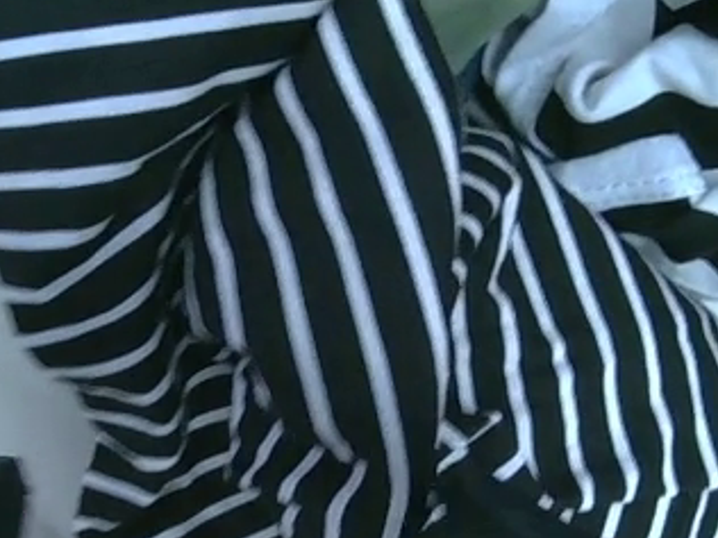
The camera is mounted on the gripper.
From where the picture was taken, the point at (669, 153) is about 18.3 cm away.
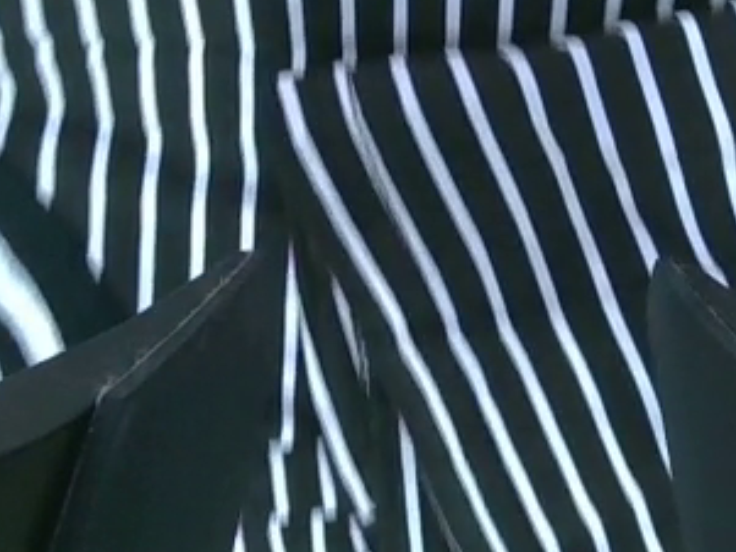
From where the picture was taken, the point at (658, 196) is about 17.6 cm away.
